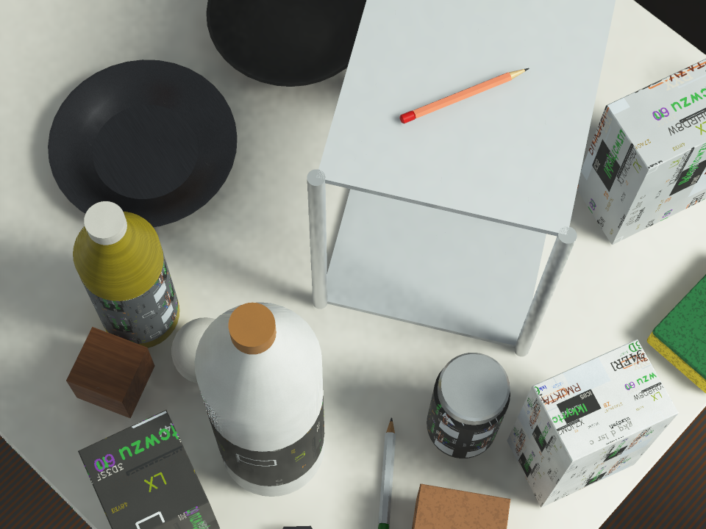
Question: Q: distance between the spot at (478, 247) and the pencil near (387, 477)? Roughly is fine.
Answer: 23 cm

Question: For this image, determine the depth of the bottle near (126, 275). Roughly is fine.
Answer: 105 cm

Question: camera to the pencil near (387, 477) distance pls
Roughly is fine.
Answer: 114 cm

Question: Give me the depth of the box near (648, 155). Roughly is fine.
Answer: 109 cm

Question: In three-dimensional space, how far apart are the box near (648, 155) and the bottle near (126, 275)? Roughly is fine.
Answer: 42 cm

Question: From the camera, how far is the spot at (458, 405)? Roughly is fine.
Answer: 105 cm

